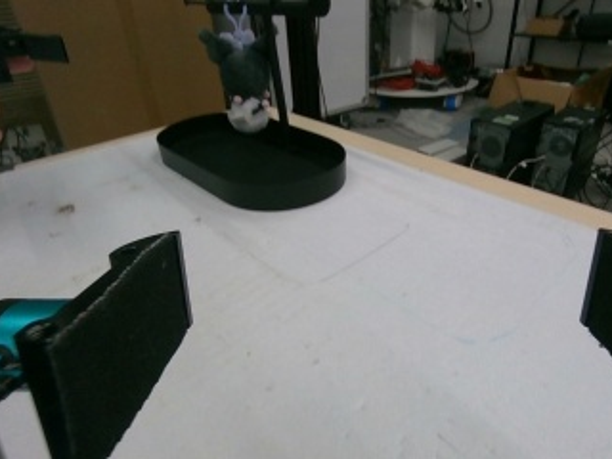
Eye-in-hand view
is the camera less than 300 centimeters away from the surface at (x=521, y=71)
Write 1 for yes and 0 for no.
1
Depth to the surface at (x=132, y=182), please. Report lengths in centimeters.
Roughly 52.1 centimeters
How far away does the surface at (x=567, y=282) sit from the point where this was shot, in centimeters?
Roughly 30.3 centimeters
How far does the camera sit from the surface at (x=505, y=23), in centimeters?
Roughly 288.7 centimeters
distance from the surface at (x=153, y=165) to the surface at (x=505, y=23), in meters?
Roughly 3.179 meters
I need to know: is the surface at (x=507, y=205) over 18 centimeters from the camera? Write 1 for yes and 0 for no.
1
